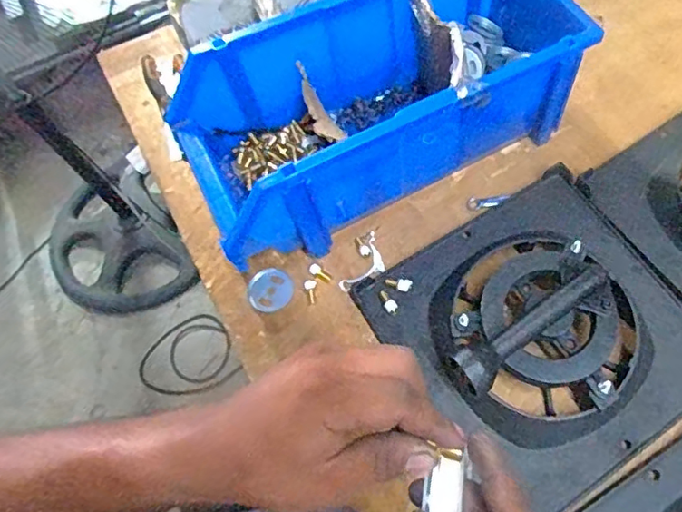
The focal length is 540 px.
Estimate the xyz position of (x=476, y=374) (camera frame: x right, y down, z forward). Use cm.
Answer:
(11.9, 10.2, 46.7)

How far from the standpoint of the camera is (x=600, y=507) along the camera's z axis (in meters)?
0.495

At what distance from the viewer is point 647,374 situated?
1.747ft

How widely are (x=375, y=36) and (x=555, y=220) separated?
31.3cm

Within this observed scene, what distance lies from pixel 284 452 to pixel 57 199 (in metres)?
1.666

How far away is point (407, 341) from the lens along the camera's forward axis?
575mm

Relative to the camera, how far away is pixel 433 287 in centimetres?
59.7

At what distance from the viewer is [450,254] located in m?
0.613

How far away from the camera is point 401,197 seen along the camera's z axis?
664mm

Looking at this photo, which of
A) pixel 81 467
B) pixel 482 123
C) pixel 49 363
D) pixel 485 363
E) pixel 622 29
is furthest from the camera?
pixel 49 363

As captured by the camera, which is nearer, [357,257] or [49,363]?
[357,257]

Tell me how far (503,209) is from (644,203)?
0.548 ft

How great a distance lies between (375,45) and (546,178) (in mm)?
269

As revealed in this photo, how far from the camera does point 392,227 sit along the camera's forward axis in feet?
2.164

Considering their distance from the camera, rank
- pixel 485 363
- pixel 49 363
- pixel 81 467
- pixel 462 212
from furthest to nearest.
1. pixel 49 363
2. pixel 462 212
3. pixel 485 363
4. pixel 81 467

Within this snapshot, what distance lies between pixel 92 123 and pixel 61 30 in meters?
0.283

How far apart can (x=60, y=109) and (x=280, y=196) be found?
157.8 cm

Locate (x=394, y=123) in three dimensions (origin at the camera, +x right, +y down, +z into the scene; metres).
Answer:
(0.053, -0.128, 0.516)

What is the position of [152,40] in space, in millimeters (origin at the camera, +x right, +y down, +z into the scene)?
(-274, -324, 844)

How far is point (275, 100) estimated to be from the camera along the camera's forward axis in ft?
2.222

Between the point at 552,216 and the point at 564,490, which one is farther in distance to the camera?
the point at 552,216

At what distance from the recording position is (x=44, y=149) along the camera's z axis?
1809mm

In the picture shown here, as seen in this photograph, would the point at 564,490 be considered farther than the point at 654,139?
No
